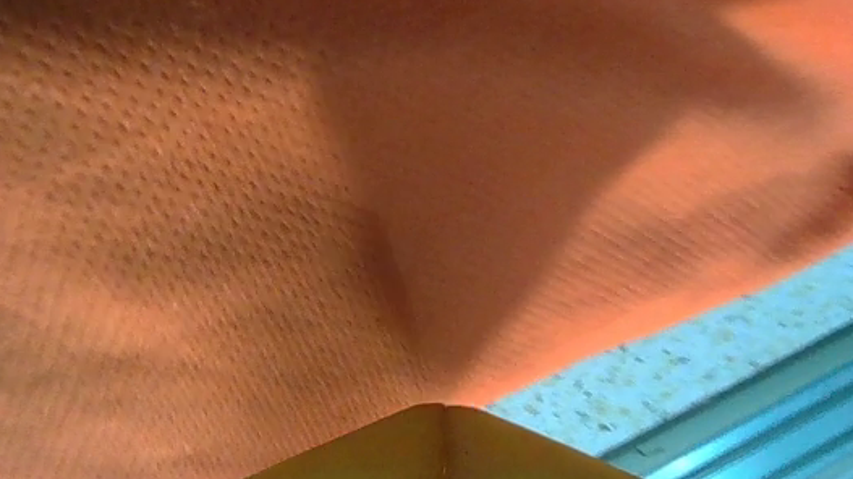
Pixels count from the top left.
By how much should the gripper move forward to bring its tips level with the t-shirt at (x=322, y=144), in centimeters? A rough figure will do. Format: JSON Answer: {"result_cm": 1}
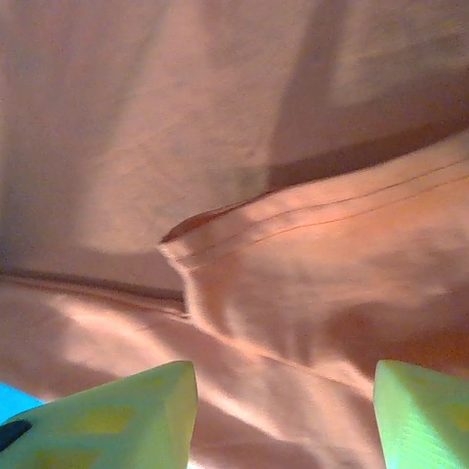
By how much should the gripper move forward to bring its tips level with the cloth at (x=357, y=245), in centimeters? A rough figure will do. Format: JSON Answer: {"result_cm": 8}
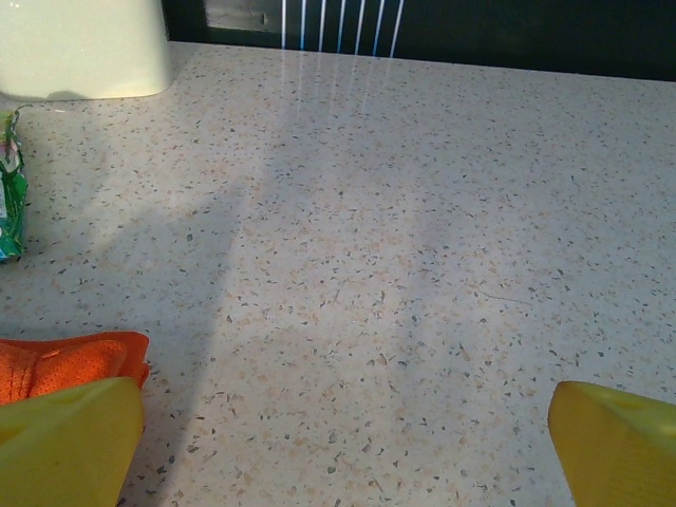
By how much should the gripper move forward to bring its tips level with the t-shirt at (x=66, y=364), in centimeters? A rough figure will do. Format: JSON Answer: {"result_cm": 3}
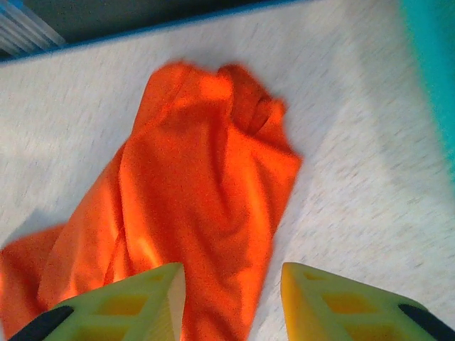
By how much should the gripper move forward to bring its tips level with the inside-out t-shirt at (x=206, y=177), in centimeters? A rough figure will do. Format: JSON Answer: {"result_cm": 23}
